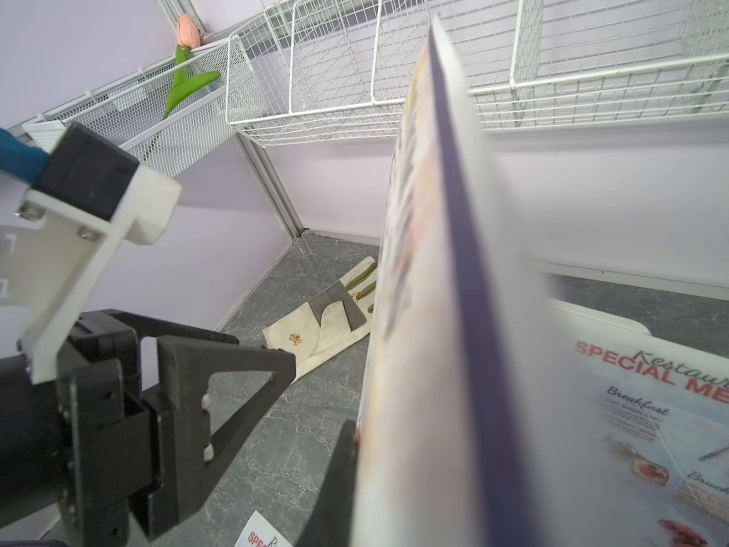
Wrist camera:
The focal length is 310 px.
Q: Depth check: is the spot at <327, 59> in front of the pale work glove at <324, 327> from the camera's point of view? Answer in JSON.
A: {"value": true}
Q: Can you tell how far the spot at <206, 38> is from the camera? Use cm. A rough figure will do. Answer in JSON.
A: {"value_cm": 49}
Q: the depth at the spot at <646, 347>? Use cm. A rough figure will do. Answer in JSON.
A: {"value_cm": 17}
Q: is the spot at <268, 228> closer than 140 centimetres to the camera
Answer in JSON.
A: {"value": true}
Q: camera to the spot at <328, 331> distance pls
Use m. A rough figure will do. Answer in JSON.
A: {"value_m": 0.51}
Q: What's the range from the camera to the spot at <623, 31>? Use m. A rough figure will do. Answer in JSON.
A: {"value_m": 0.27}
